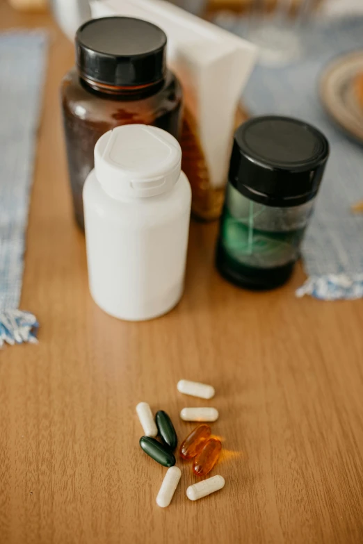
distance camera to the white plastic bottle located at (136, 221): 456 millimetres
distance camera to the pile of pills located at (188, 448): 450 millimetres
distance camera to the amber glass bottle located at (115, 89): 475 millimetres
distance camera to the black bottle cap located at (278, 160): 472 millimetres
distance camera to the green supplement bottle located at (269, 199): 482 millimetres
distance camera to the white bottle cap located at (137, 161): 446 millimetres
